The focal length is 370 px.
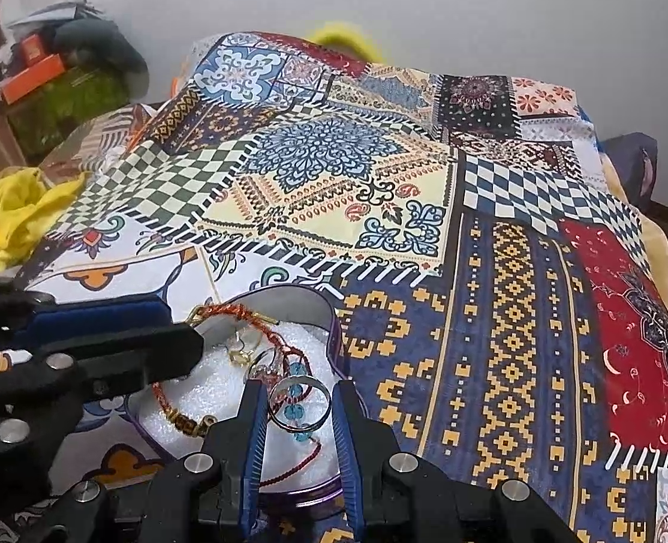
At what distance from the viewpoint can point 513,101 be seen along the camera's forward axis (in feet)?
1.70

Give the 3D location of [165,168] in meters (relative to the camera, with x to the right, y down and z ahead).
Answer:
(-0.147, -0.095, 0.297)

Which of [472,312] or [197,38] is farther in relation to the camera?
[197,38]

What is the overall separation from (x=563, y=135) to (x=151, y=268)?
1.949 ft

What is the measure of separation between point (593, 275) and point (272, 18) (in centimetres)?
139.4

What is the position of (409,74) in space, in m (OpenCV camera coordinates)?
(0.155, -0.384, 0.640)

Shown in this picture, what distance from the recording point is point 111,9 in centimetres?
113.4

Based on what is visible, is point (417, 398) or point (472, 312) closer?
point (417, 398)

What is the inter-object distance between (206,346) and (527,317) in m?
0.16

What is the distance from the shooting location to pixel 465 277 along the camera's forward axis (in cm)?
20.2

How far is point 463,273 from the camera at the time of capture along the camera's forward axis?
0.20 meters

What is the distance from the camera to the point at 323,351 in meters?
0.15

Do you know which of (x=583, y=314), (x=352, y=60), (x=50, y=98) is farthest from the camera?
(x=50, y=98)

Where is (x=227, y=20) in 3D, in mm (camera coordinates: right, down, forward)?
(-381, -999, 1173)

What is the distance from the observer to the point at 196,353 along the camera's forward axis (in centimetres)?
11.3

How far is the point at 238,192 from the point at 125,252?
0.316 feet

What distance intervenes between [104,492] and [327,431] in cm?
8.7

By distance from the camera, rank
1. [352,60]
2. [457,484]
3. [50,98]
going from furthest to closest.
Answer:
[50,98] > [352,60] > [457,484]

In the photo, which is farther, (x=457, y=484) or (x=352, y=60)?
(x=352, y=60)

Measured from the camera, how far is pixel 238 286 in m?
0.21

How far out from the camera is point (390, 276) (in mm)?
208

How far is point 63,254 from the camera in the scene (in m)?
0.21

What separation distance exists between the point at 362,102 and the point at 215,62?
25.0 cm
